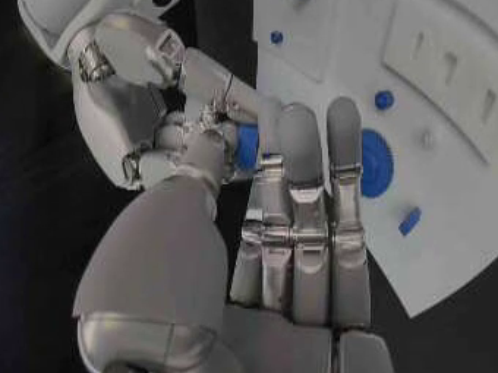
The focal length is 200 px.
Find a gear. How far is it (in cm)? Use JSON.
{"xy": [374, 164], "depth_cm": 15.7}
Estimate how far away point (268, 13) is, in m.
0.227
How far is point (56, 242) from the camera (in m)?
0.594
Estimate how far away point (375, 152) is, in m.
0.154
